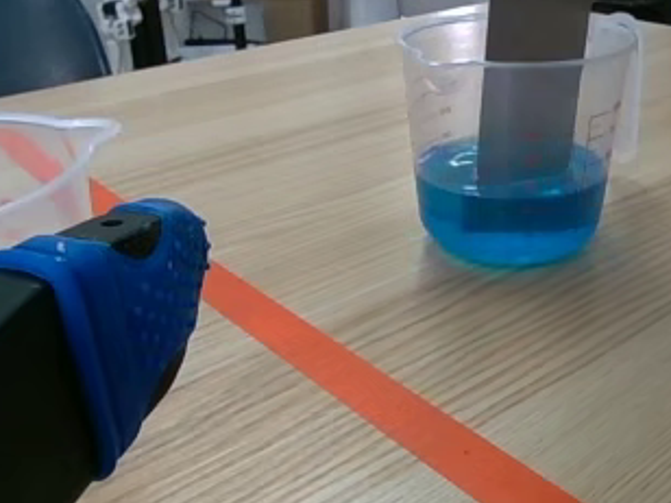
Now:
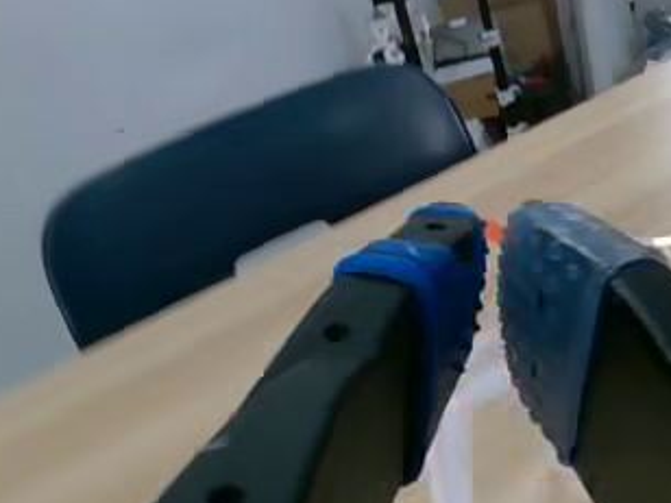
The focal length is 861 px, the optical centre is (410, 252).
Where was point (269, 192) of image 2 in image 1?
out of view
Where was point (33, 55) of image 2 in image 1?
out of view
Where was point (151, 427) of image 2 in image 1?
out of view
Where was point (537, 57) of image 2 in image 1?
hidden
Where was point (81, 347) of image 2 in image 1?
out of view
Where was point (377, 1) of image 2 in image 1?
out of view
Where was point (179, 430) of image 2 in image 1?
out of view
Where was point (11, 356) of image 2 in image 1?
out of view
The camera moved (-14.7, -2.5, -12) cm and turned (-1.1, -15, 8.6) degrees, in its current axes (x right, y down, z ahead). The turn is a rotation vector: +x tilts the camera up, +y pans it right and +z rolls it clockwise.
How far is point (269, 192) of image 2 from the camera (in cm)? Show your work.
Match in image 1: out of view, so can't triangulate
Depth: about 86.2 cm
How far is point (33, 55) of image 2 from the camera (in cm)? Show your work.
Match in image 1: out of view, so can't triangulate
Depth: about 182.0 cm
